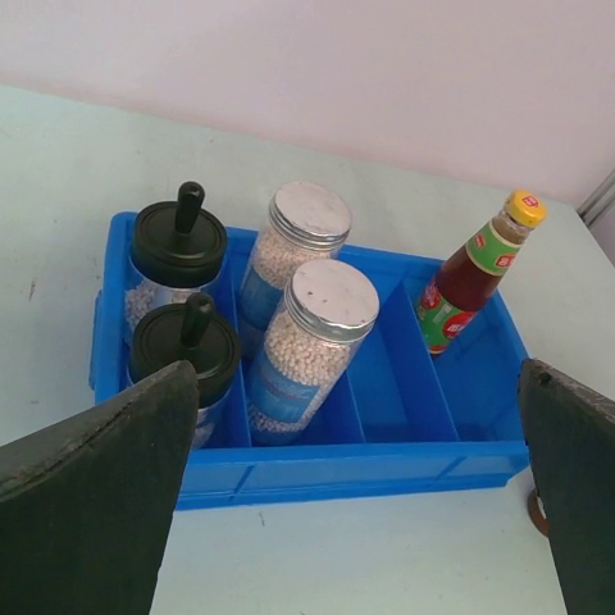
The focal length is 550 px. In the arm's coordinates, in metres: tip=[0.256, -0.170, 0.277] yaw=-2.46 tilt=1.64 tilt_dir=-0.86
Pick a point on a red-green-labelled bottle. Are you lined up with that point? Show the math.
Red-green-labelled bottle: pixel (460, 288)
Going straight down, the gripper lands: below the image
Gap right in the image ≈ 0.166 m
Gap up in the image ≈ 0.253 m
Image right, in the arm's axes = (cos(yaw), sin(yaw)) = (cos(-2.46), sin(-2.46)) = (-0.777, -0.630)
Image up, in the arm's axes = (-sin(yaw), cos(yaw)) = (0.630, -0.777)
Move = gap right * image right + gap up * image up = 0.166 * (-0.777, -0.630) + 0.253 * (0.630, -0.777) = (0.030, -0.301) m
Goal = tip + move = (0.256, -0.170) + (0.030, -0.301) = (0.286, -0.471) m
Distance to move = sqrt(0.030^2 + (-0.301)^2) = 0.302 m
Lined up (within 0.02 m)? 0.302 >= 0.02, so no
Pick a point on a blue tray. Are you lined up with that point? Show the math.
Blue tray: pixel (392, 428)
Going straight down, the gripper lands: below the image
Gap right in the image ≈ 0.149 m
Gap up in the image ≈ 0.168 m
Image right, in the arm's axes = (cos(yaw), sin(yaw)) = (cos(-2.46), sin(-2.46)) = (-0.777, -0.630)
Image up, in the arm's axes = (-sin(yaw), cos(yaw)) = (0.630, -0.777)
Move = gap right * image right + gap up * image up = 0.149 * (-0.777, -0.630) + 0.168 * (0.630, -0.777) = (-0.010, -0.224) m
Goal = tip + move = (0.256, -0.170) + (-0.010, -0.224) = (0.246, -0.394) m
Distance to move = sqrt((-0.010)^2 + (-0.224)^2) = 0.224 m
Lined up (within 0.02 m)? 0.224 >= 0.02, so no
